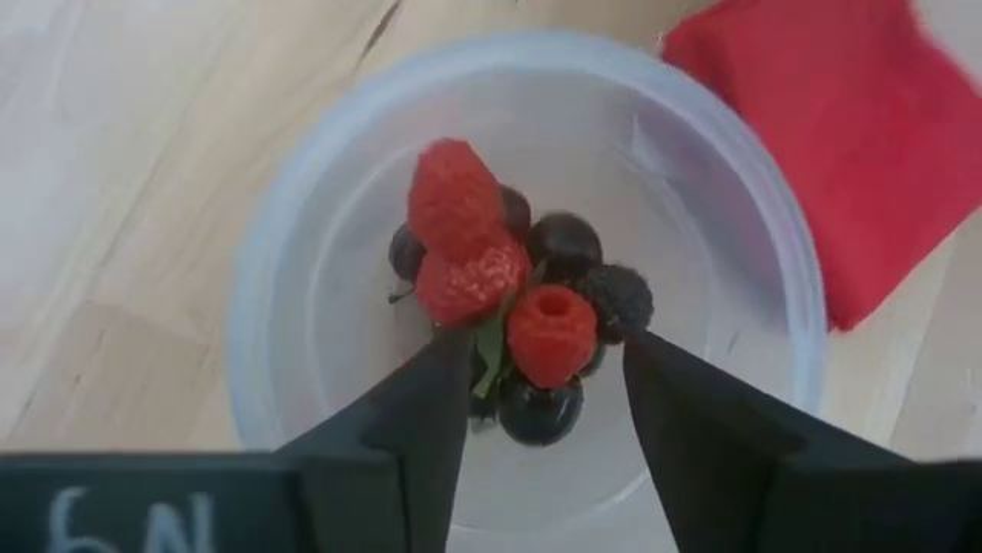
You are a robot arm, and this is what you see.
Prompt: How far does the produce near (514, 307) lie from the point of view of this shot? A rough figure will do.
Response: 12 cm.

